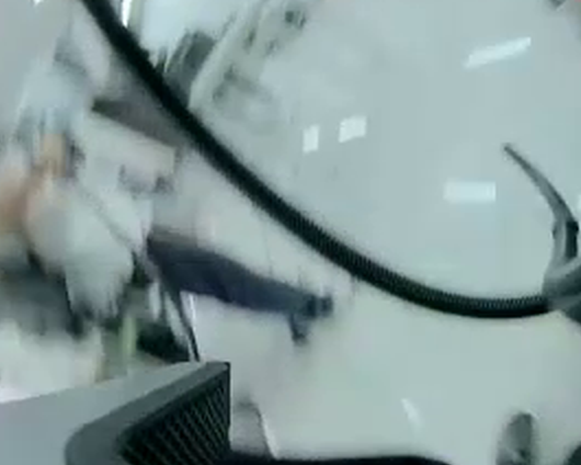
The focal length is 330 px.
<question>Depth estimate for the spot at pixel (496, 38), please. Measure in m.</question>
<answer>0.983 m</answer>
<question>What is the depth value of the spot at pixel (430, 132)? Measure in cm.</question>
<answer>114.1 cm</answer>
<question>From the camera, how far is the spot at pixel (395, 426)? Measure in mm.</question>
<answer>879 mm</answer>
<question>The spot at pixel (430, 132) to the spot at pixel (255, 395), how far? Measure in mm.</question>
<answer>1433 mm</answer>
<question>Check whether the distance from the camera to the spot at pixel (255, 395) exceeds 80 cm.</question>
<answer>yep</answer>
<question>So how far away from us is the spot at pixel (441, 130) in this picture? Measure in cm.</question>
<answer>109.1 cm</answer>
